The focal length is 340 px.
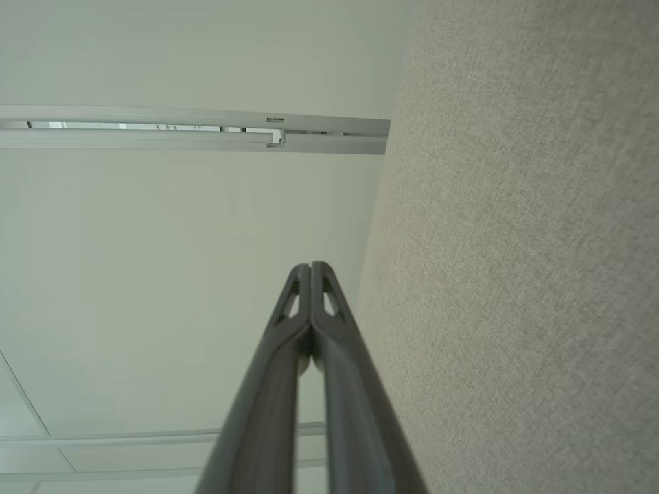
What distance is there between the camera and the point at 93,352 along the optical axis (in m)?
0.806

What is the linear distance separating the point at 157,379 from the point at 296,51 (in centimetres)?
88.3

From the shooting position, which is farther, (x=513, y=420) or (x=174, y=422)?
(x=174, y=422)

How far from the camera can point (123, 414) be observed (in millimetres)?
926

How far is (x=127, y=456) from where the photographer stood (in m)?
1.011

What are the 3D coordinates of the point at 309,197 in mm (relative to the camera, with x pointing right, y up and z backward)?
(-46, 110, -747)

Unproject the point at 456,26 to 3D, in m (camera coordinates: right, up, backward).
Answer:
(0.090, 0.156, -0.243)

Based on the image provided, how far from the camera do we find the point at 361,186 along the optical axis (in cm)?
76.4

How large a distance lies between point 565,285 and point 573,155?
56 mm

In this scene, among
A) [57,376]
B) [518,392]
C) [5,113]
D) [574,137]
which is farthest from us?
[57,376]

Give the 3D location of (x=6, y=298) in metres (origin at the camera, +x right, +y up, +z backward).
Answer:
(-0.740, -0.120, -0.692)

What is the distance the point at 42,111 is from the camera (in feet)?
1.825

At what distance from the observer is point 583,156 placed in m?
0.146

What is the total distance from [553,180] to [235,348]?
0.877m

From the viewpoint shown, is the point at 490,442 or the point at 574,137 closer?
the point at 574,137

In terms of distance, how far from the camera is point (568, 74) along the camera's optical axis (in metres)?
0.153

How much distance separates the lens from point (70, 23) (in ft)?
1.702

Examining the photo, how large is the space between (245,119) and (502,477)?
0.640 meters

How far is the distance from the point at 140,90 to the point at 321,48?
34.8cm

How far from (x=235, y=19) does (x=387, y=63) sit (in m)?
0.295

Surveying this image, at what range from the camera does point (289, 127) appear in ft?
2.223

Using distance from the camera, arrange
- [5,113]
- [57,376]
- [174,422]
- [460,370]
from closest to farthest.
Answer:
[460,370] < [5,113] < [57,376] < [174,422]

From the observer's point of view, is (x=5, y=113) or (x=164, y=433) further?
(x=164, y=433)
